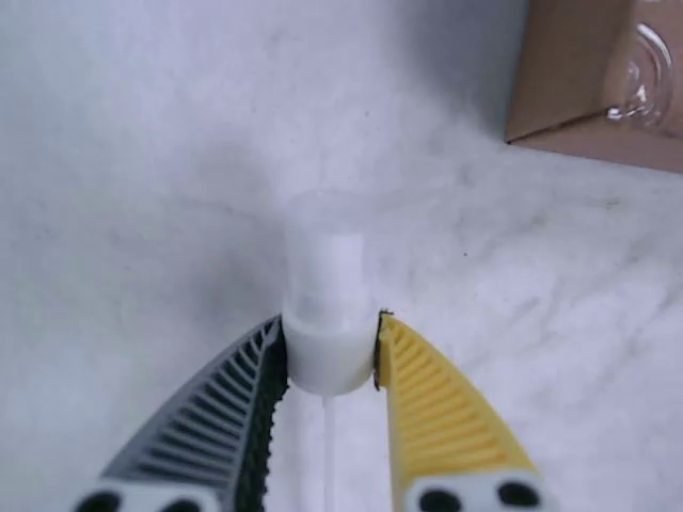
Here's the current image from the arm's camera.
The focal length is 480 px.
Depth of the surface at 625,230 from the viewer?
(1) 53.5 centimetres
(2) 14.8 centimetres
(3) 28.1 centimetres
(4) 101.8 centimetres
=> 2
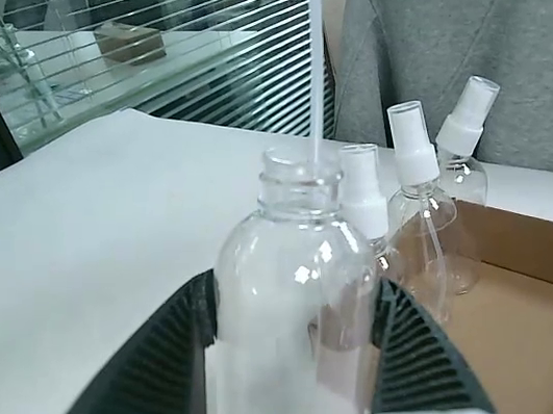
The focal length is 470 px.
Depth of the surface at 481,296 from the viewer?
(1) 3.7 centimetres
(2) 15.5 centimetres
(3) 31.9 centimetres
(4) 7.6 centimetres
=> 3
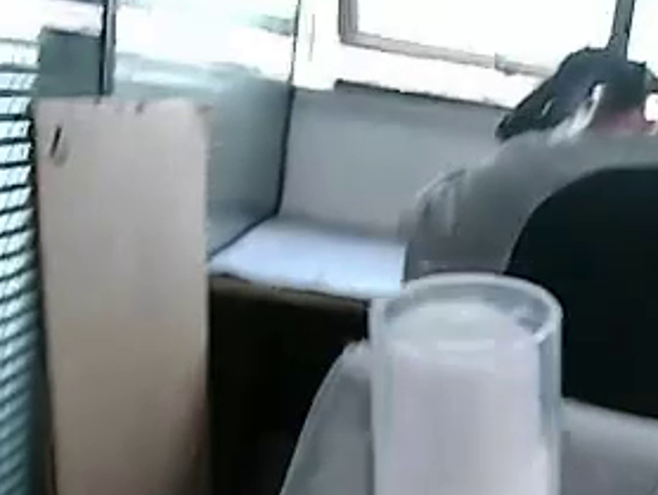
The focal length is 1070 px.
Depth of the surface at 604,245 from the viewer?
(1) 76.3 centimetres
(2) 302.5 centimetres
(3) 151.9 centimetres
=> 1
